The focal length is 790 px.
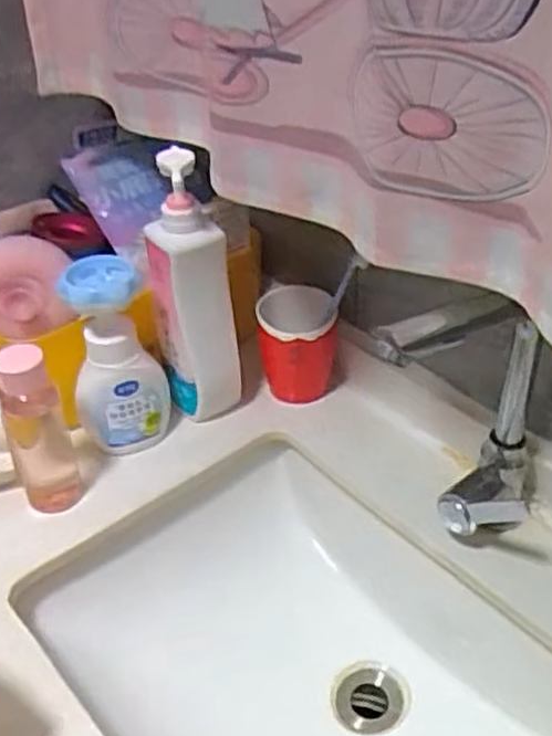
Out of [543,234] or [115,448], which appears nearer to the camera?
[543,234]

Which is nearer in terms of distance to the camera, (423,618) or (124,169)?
(423,618)

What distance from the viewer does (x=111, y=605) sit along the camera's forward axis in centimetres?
75.4

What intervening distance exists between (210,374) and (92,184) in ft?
0.91

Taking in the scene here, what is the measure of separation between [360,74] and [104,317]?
14.29 inches

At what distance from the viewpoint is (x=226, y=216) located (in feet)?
2.62

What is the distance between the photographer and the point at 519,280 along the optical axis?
0.46 m

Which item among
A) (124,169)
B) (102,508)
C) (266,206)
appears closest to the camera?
(266,206)

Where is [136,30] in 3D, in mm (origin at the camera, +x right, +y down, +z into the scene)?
(-111, -270, 634)

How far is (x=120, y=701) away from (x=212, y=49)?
56.5 cm

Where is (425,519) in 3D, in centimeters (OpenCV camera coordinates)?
(14.6, 14.9, 76.6)

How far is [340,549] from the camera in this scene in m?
0.77

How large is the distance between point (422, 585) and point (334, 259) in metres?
0.36

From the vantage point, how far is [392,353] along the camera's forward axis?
47.8cm

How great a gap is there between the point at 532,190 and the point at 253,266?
0.49 m

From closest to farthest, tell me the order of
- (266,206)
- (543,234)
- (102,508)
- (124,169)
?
(543,234) → (266,206) → (102,508) → (124,169)

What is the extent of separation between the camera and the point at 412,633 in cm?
74.4

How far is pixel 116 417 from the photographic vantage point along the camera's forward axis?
29.48 inches

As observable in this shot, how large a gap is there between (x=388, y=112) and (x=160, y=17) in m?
0.28

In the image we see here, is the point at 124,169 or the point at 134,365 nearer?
the point at 134,365

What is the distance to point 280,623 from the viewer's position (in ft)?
2.50

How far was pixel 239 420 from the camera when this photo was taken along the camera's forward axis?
0.81 meters

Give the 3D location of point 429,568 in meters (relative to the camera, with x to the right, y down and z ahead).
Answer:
(0.148, 0.193, 0.754)
